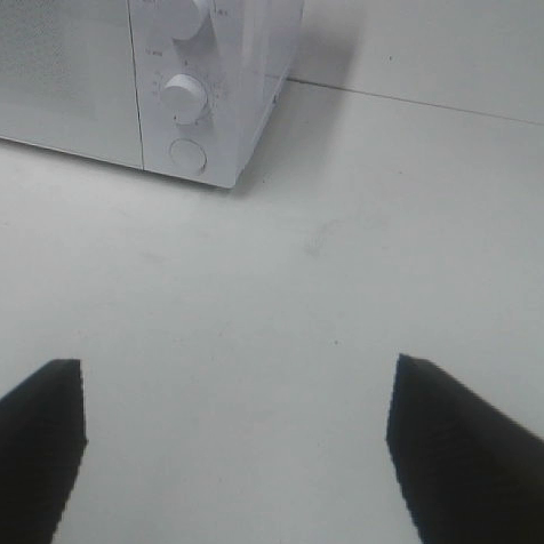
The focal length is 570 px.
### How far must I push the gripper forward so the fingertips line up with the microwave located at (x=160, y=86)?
around 0.405 meters

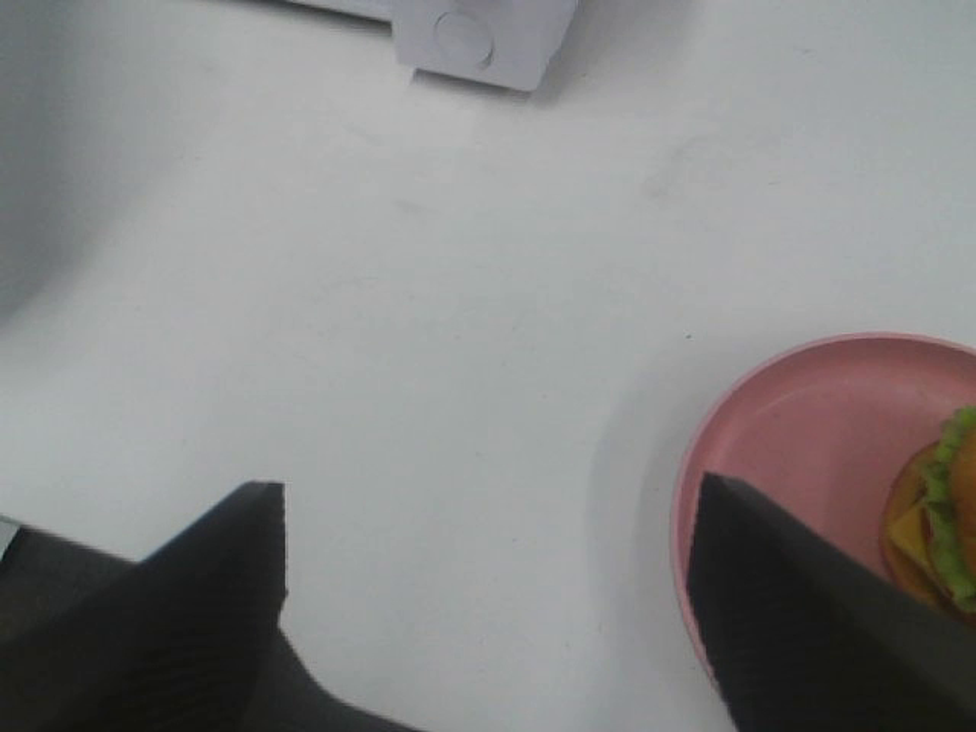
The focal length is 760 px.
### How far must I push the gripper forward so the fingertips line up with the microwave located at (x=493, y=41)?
around 0.373 meters

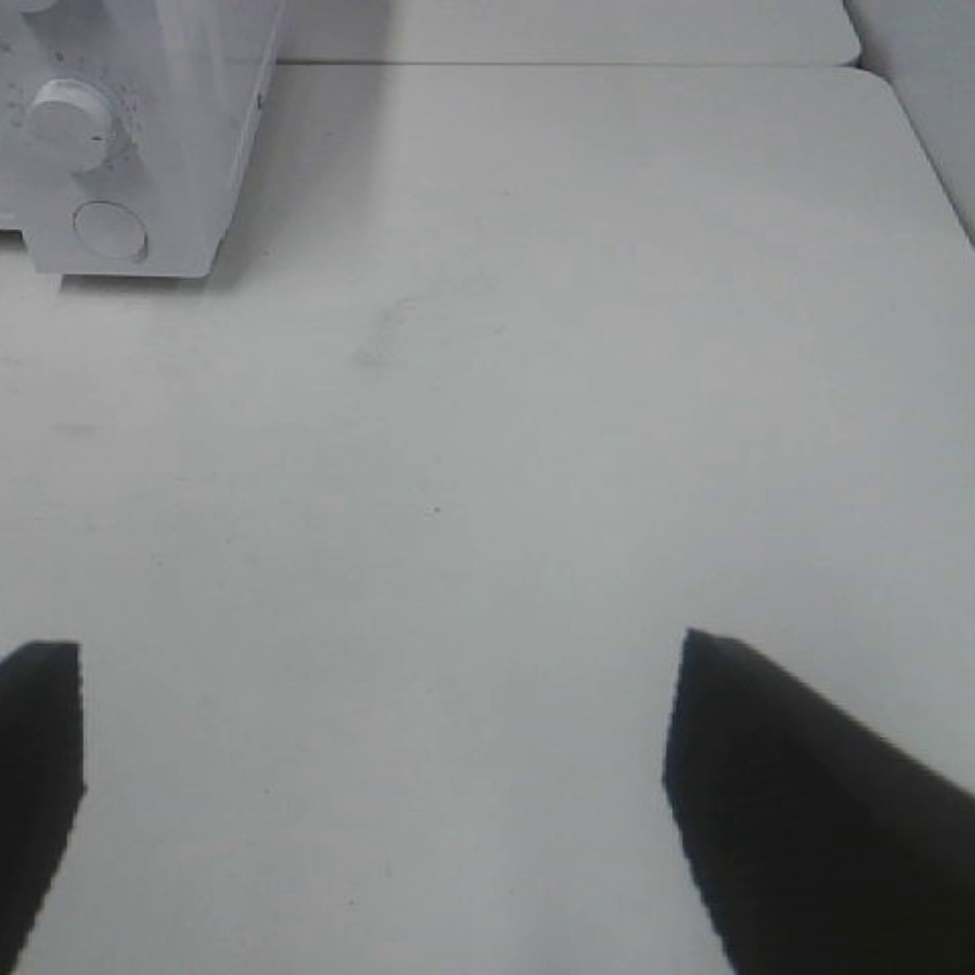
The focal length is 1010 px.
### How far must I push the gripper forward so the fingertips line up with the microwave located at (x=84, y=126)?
around 0.366 meters

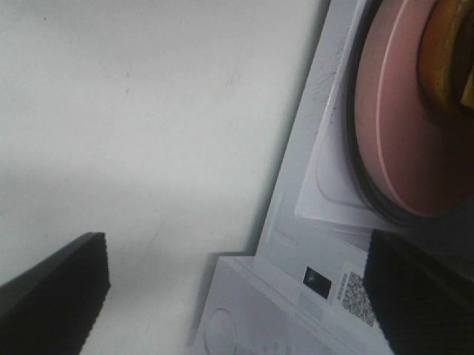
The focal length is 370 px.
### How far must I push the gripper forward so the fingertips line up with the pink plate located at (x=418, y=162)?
around 0.192 meters

